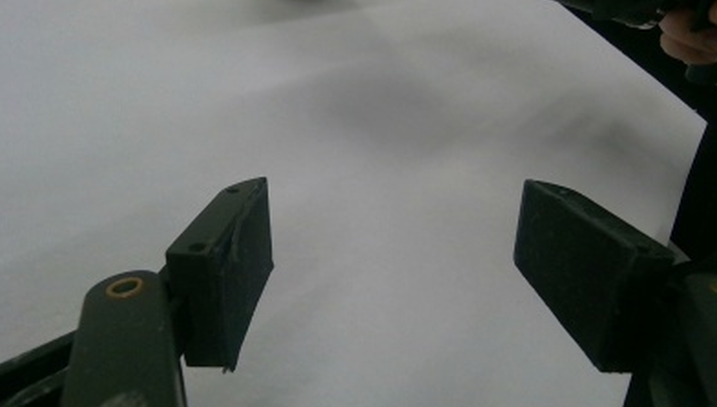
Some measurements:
1. If you measured straight from pixel 314,143 to pixel 584,375 with a ruler, what would you get? Report lengths in millimeters.
approx. 180 millimeters
2. I want to know how far pixel 320,307 is from the camera. Report lengths in millimeters.
approx. 162 millimeters
3. How far into the scene is pixel 584,375, counting from the camera? Report lengths in millimeters.
approx. 197 millimeters
4. Would you say pixel 446,75 or pixel 533,46 is farther from the camera?
pixel 533,46
5. Pixel 314,143 vs pixel 137,218: is the first one farther from the camera? Answer yes or no.
yes
6. Estimate the distance between the camera and pixel 44,254. Report lengths in millimeters.
approx. 134 millimeters
7. Estimate the true distance between pixel 44,254 and pixel 446,75. Report lengths in millimeters.
approx. 271 millimeters
